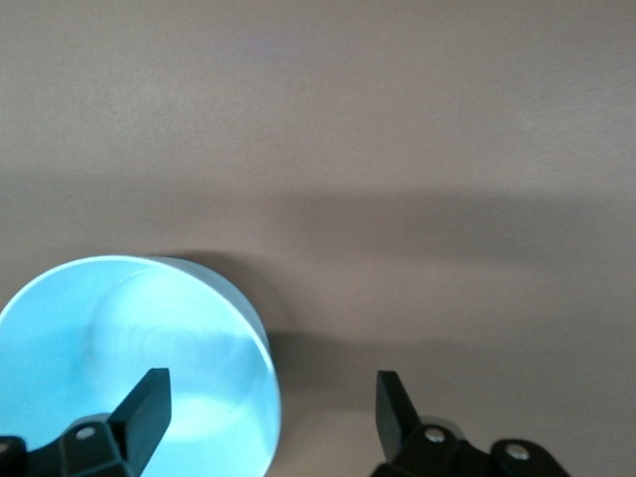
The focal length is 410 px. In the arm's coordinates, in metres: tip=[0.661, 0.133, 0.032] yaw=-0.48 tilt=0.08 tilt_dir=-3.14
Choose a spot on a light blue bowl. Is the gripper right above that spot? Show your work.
Light blue bowl: at (102, 319)
Going straight down, the gripper lands at: (276, 384)
Error right in the image ≈ -0.086 m
Error up in the image ≈ 0.017 m
Image right, in the arm's axes = (cos(yaw), sin(yaw)) = (cos(-0.48), sin(-0.48)) = (0.887, -0.462)
Image up, in the arm's axes = (-sin(yaw), cos(yaw)) = (0.462, 0.887)
Move = error right × image right + error up × image up = -0.086 × (0.887, -0.462) + 0.017 × (0.462, 0.887) = (-0.068, 0.055) m
Goal = tip + move = (0.661, 0.133) + (-0.068, 0.055) = (0.593, 0.188) m
Length of the move = √((-0.068)² + 0.055²) = 0.087 m
Lined up (within 0.02 m)? 0.087 ≥ 0.02, so no
